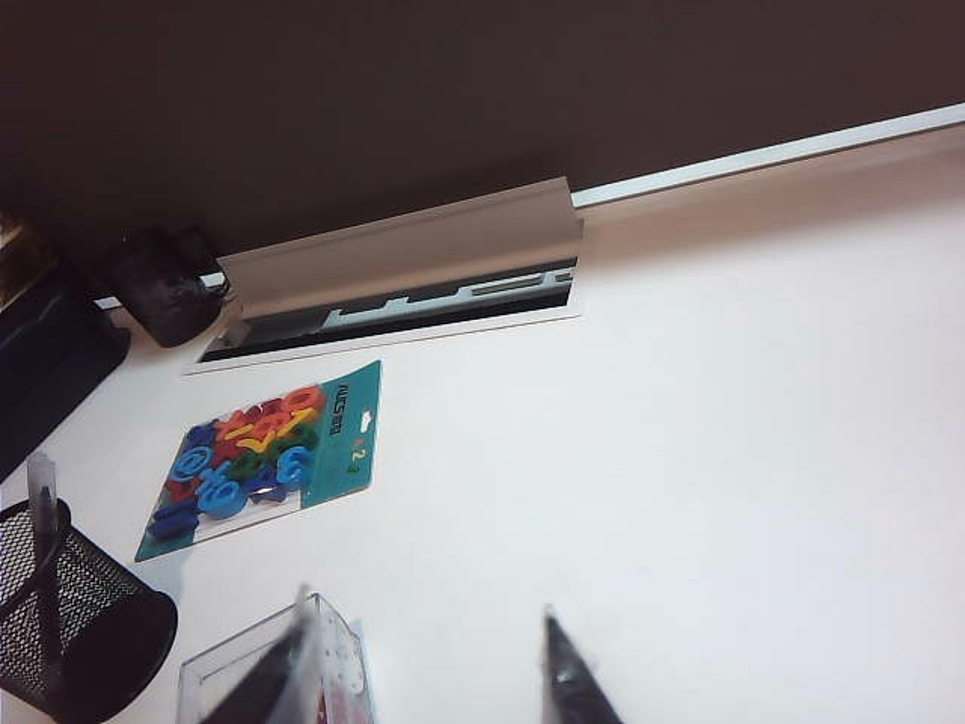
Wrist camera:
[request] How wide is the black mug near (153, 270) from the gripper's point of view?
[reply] About 10.1 centimeters.
